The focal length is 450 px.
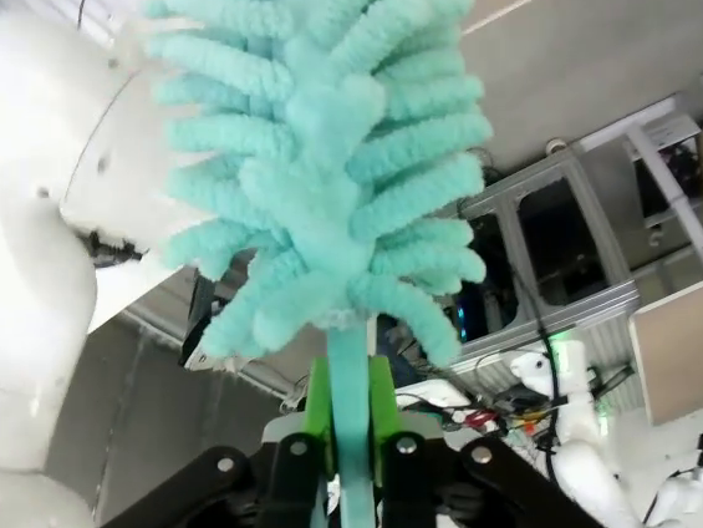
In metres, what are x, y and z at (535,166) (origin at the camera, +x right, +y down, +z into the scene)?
(0.641, -0.340, 1.446)

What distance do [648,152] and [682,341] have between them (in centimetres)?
64.4

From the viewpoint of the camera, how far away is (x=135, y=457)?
2021 millimetres

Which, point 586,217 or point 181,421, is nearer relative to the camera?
point 586,217

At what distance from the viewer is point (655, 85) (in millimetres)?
1215

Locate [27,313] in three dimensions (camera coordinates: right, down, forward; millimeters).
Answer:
(-198, 30, 223)

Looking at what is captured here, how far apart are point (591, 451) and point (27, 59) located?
4.022ft

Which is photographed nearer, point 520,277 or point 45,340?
point 45,340

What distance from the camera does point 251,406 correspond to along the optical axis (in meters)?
2.83

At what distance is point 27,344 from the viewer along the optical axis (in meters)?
0.22

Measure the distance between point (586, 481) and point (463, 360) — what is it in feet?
1.66

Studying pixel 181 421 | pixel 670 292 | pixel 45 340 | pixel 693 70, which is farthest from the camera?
pixel 181 421

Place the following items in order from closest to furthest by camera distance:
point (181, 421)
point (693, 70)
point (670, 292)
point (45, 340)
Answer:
point (45, 340) → point (693, 70) → point (670, 292) → point (181, 421)

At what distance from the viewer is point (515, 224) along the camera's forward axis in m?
1.39

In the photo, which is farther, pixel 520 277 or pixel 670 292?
pixel 670 292

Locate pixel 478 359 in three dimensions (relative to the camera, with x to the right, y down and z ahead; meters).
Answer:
(0.368, 0.275, 1.243)

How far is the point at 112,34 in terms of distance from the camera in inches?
20.74

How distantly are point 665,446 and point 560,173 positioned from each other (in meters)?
1.78

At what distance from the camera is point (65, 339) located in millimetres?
242

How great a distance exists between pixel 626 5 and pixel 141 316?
2.79 meters

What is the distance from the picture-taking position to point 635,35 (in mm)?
1091

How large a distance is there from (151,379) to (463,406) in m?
1.81

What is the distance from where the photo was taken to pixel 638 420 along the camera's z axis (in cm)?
207.3
